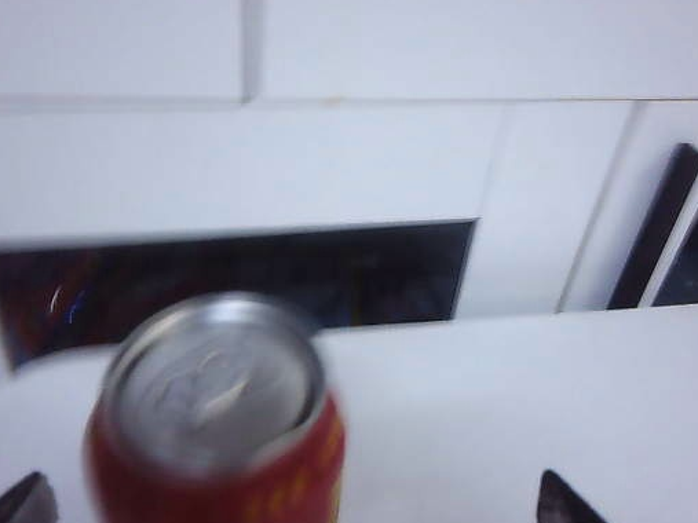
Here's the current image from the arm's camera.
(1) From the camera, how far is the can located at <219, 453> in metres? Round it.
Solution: approx. 0.14 meters
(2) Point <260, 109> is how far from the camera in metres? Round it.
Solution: approx. 0.28 meters
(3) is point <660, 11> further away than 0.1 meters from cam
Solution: yes
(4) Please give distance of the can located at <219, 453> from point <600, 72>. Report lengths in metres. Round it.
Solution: approx. 0.26 meters
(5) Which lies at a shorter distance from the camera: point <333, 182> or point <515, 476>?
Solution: point <515, 476>
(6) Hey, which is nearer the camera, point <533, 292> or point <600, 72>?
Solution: point <600, 72>
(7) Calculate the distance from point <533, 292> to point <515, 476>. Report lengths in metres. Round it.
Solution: approx. 0.15 meters
